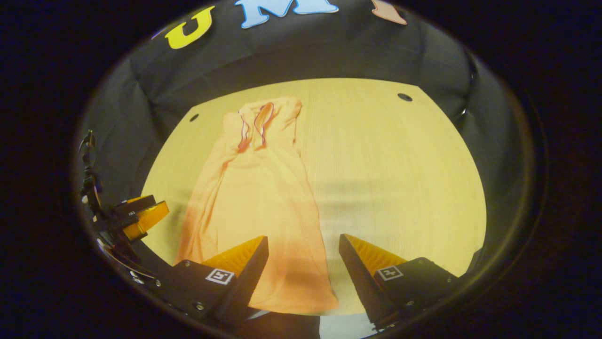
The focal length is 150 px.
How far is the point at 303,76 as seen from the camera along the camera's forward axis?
1.612 ft

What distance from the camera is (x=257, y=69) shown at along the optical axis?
1.508 ft

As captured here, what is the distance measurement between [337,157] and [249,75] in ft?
1.859

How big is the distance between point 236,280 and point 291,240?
15.2 centimetres

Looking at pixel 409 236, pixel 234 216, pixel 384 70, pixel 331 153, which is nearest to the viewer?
pixel 409 236

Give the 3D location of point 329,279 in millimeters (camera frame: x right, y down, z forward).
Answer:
(40, 175, 166)

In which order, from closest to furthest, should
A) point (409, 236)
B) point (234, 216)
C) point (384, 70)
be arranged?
point (409, 236)
point (234, 216)
point (384, 70)

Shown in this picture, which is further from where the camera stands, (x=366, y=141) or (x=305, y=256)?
(x=366, y=141)

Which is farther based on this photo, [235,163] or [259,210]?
[235,163]

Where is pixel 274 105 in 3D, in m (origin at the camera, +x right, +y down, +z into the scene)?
(-0.079, -0.222, 0.391)

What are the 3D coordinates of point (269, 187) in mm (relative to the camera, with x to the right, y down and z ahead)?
(-57, 28, 258)

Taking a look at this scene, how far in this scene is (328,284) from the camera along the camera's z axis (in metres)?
0.162

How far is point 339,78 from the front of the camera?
0.473m

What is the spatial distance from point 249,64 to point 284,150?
1.635 feet

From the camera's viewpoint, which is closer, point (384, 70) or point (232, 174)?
point (232, 174)

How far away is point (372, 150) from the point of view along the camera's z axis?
0.882 feet

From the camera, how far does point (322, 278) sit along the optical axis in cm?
16.8

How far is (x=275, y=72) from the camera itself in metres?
0.475

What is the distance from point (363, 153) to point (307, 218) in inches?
6.65

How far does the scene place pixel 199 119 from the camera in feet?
1.619

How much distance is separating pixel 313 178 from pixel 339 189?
5.0 centimetres

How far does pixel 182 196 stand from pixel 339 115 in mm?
462

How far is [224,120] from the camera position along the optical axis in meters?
0.401
